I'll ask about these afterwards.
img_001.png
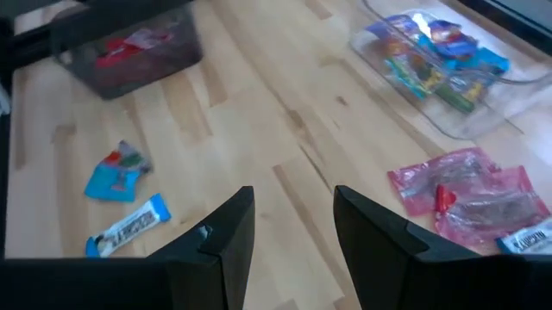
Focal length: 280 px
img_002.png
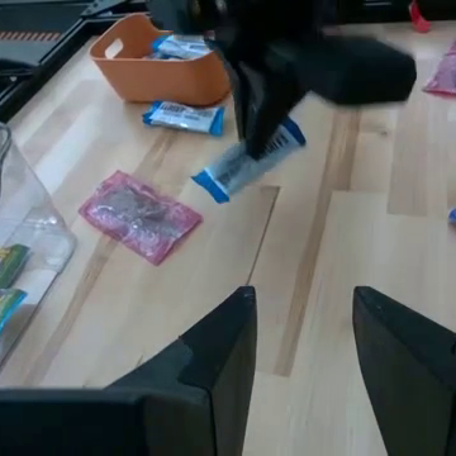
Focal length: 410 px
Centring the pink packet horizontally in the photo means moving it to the right.
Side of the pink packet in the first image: right.
